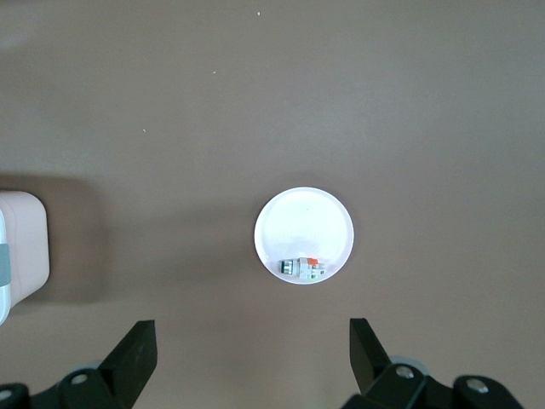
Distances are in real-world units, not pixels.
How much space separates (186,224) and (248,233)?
119 mm

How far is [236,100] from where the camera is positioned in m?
0.603

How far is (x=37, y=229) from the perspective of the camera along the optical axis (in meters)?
0.595

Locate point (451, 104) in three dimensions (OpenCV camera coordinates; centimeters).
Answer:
(32.3, -18.5, 59.6)

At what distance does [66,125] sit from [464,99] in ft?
2.423

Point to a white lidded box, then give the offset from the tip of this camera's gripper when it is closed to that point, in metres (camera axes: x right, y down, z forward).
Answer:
(19, 250), offset (-0.412, 0.015, 0.376)

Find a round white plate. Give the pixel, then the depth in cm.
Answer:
[304,223], 62.4 cm

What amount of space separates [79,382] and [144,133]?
57.7 cm

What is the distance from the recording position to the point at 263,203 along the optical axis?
62.6 centimetres

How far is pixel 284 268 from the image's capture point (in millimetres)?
613

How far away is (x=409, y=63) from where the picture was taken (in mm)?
588

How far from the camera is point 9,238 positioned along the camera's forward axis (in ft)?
1.681

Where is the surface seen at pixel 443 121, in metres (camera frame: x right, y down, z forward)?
(0.309, -0.155, 0.600)

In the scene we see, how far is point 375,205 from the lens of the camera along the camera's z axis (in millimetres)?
622

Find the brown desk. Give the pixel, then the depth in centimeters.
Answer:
[256,102], 60.3 centimeters

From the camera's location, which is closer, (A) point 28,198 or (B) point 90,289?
(A) point 28,198

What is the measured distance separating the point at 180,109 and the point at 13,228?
1.104ft

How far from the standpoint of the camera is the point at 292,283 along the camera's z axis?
2.112 feet
